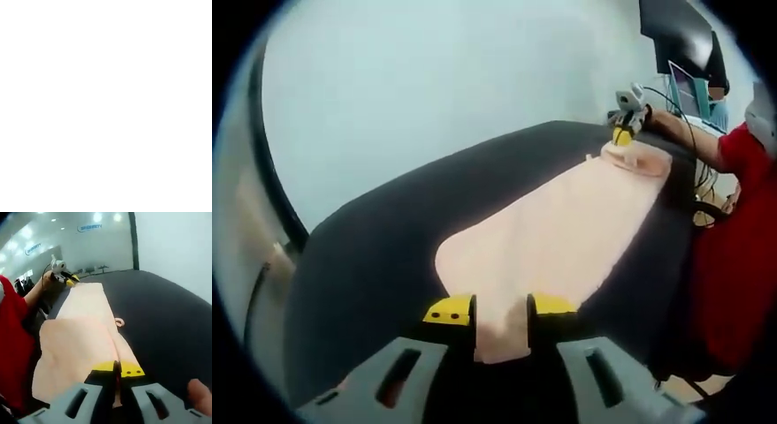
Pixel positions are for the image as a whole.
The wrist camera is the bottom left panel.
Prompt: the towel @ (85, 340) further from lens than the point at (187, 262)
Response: no

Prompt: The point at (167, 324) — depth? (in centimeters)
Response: 18.5cm or so.

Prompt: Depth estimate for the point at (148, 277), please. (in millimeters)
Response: Depth: 554mm.

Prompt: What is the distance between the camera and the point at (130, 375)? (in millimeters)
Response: Close to 73mm.

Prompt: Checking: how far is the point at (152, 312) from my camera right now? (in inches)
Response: 9.0in.

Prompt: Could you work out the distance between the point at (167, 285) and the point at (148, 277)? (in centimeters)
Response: Approximately 20.2cm.

